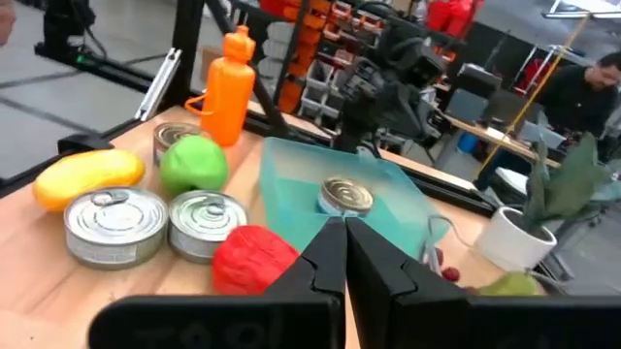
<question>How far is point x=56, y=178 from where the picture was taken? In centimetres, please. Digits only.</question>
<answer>29.4</answer>
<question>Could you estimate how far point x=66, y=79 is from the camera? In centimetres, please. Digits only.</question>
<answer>231.8</answer>
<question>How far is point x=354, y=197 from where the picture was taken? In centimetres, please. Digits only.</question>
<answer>46.6</answer>
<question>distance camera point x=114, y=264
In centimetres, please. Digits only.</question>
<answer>27.8</answer>
